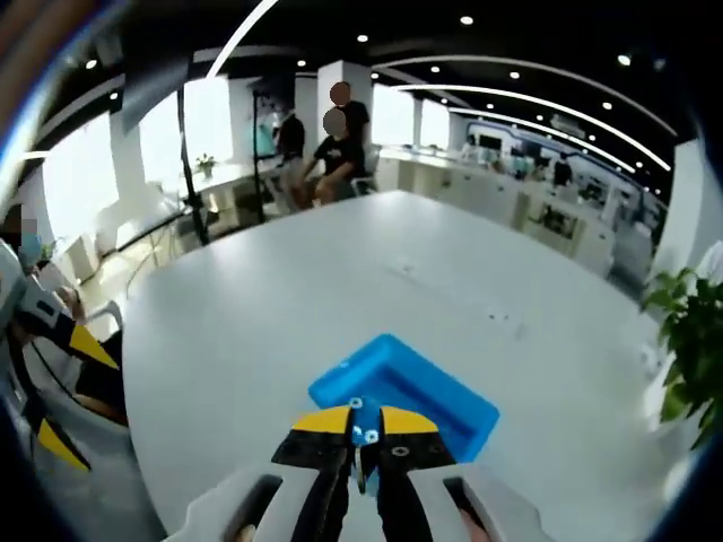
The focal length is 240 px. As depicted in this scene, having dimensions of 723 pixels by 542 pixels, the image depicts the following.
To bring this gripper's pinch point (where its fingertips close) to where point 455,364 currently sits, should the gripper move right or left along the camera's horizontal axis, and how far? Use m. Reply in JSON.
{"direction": "right", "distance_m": 0.127}

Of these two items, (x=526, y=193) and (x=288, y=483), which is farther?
(x=526, y=193)

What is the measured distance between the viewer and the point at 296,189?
1911mm

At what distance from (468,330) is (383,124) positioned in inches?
185.72

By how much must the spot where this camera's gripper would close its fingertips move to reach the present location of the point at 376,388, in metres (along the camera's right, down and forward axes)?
(0.011, 0.063, 0.156)

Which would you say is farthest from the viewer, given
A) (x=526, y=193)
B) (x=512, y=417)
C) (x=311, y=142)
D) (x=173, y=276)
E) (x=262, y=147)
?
(x=311, y=142)

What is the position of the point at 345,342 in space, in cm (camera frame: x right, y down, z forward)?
(-2.8, 7.8, 34.3)

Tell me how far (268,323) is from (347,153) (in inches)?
72.66

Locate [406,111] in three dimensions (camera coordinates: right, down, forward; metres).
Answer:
(0.856, -3.682, 3.884)

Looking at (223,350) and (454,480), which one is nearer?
(454,480)

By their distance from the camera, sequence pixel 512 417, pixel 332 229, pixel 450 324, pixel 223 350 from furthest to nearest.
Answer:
pixel 332 229, pixel 450 324, pixel 223 350, pixel 512 417

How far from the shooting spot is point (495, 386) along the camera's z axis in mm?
279

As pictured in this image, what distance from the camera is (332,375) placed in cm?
24.6

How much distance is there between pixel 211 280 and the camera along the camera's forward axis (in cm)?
45.8

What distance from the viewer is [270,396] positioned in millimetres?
264

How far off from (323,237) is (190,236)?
1631 millimetres

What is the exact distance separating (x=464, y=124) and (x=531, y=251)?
566.6 cm

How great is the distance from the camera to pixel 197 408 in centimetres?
23.0

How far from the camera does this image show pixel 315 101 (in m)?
2.840

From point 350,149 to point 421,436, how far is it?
209.0 centimetres

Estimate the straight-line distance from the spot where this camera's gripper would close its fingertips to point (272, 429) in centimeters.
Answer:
18.1

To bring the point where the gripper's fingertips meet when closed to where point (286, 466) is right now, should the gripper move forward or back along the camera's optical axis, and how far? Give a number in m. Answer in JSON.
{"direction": "back", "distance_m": 0.074}

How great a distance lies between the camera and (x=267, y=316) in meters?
0.379

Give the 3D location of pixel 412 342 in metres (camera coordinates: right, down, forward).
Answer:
(0.072, 0.080, 0.348)

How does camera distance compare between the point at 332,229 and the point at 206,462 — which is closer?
the point at 206,462

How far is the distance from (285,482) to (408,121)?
5452mm

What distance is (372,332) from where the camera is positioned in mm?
362
